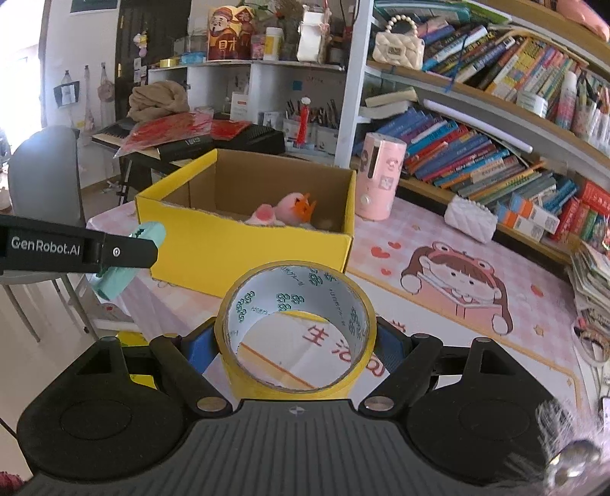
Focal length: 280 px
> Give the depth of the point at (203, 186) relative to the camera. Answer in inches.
17.0
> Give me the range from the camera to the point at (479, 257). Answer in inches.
19.3
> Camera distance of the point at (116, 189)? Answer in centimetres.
220.9
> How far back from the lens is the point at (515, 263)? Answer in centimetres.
49.6
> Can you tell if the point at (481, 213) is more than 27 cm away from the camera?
yes
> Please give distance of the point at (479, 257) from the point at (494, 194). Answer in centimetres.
23.5
